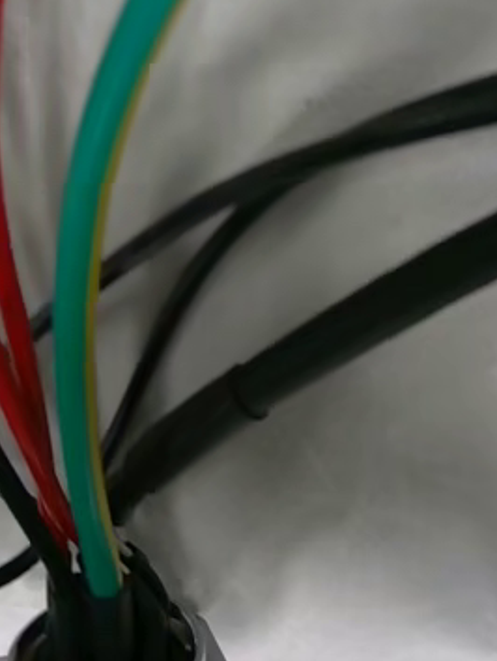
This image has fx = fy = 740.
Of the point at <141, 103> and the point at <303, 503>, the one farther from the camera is the point at <303, 503>.
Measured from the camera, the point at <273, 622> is 99 millimeters away.
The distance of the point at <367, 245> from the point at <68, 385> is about 29 millimeters.
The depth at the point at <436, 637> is 99 millimeters.
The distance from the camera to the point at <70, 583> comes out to 76 millimeters.
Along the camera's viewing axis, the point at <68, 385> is 61 millimeters out.
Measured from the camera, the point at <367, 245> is 65 millimeters away.
